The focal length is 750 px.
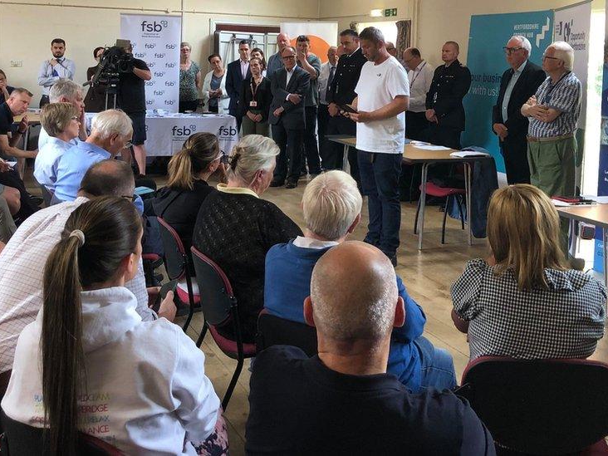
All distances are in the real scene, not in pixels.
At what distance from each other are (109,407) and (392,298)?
630 millimetres

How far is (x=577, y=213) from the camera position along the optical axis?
160 inches

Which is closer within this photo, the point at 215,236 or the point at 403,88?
the point at 215,236

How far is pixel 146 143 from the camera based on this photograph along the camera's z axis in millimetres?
8921

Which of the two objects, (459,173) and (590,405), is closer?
(590,405)

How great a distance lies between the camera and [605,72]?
5.51 m

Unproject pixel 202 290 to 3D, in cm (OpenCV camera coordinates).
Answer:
(-40, 25, 299)

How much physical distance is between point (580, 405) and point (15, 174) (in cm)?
463

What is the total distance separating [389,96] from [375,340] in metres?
4.13

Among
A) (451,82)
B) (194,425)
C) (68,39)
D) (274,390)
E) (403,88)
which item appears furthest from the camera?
(68,39)

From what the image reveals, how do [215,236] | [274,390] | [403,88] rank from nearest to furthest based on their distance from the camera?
1. [274,390]
2. [215,236]
3. [403,88]

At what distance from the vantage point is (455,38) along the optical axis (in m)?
9.19

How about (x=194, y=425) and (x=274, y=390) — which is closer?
(x=274, y=390)

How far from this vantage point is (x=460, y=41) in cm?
910

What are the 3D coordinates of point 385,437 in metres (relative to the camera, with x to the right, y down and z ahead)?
(0.14, 0.35, 1.26)

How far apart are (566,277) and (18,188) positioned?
14.0ft

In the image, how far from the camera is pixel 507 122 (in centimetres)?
663

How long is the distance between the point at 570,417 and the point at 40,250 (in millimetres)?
1527

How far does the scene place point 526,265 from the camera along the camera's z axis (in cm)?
219

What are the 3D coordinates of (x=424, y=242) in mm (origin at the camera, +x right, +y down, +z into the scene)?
(1009, 126, 6309)

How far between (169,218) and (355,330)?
2439 mm

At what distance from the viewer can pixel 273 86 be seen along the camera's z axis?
9019mm

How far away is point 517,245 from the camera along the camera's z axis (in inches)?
88.5
